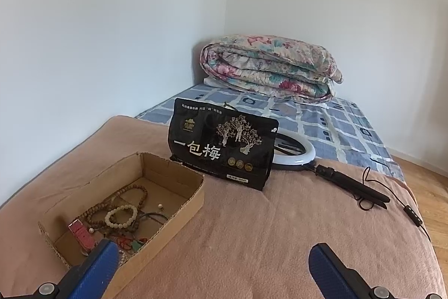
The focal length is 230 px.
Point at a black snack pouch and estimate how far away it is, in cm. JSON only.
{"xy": [225, 143], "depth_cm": 47.8}
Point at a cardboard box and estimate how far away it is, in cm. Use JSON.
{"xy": [173, 185], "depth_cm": 44.6}
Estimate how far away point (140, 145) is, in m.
0.597
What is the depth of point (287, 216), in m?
0.420
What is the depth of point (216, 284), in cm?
29.9
